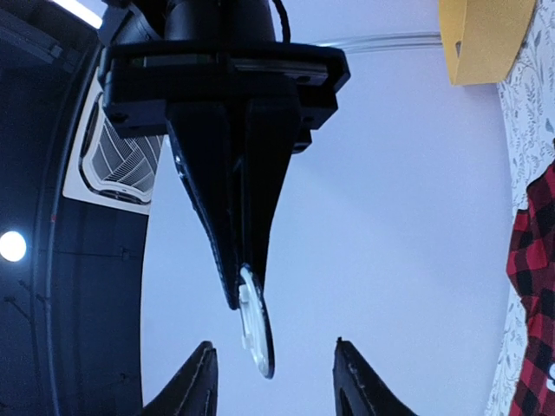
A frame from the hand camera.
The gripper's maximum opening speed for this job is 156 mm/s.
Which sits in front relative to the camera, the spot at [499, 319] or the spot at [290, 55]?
spot at [290, 55]
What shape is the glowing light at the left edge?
round
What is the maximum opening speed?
156 mm/s
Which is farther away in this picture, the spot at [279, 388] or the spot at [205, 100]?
spot at [279, 388]
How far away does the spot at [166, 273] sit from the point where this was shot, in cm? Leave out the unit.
80.1
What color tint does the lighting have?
bluish
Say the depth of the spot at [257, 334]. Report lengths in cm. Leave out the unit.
9.5
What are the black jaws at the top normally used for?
gripping objects
